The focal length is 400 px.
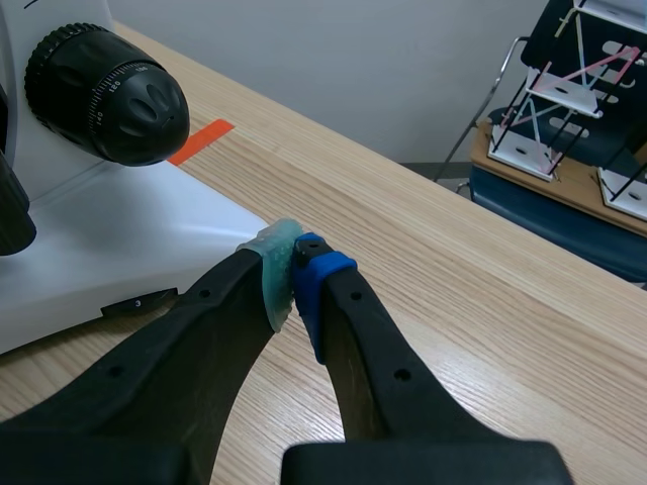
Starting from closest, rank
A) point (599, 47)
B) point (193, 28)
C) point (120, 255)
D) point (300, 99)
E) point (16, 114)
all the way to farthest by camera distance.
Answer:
1. point (16, 114)
2. point (120, 255)
3. point (599, 47)
4. point (193, 28)
5. point (300, 99)

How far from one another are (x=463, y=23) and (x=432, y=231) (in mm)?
922

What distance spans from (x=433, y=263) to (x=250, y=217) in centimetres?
15.2

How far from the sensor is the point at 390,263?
1.023 feet

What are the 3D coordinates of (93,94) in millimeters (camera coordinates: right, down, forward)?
(-98, -60, 161)

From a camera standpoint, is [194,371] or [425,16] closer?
[194,371]

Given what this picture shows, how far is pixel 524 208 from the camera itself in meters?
0.86

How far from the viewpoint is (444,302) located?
0.30 meters

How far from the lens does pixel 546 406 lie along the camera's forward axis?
258mm

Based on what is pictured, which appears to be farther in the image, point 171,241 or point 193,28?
point 193,28

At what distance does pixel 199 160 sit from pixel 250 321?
28.0 centimetres

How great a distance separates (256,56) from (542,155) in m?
0.76

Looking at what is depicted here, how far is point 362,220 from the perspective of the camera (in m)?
0.34

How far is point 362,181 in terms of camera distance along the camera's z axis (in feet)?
1.21

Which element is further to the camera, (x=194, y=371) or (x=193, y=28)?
(x=193, y=28)

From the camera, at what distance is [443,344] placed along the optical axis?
275mm

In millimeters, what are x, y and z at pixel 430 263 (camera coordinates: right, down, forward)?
(80, 18, 318)

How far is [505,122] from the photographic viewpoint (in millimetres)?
968

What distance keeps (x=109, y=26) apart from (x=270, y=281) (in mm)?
163

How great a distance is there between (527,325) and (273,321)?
0.25 m

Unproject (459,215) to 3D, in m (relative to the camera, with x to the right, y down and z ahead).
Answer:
(0.118, -0.022, 0.359)

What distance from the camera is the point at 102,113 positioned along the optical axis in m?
0.16

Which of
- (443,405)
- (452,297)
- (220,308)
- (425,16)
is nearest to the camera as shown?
(443,405)
